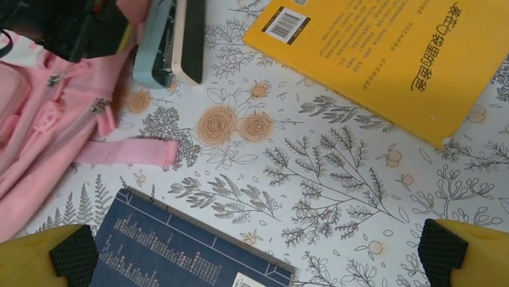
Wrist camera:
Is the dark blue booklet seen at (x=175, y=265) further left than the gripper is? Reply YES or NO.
YES
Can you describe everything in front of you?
I'm looking down at a white surface printed with grey leaves and peach flowers. A yellow book lies at the top right, a dark blue book is at the bottom, and a pink bag with straps is on the left. Near the top there are also a couple of slim objects beside something dark, and my yellow gripper tips with dark pads show at the bottom corners.
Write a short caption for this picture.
Two books and a pink bag on a floral-patterned surface.
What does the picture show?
It shows a view from above of a yellow book, a dark blue book and a pink bag on a white surface with a leaf and flower print, with my gripper tips at the lower corners.
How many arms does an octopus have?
An octopus has eight arms.
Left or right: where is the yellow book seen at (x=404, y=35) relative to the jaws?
right
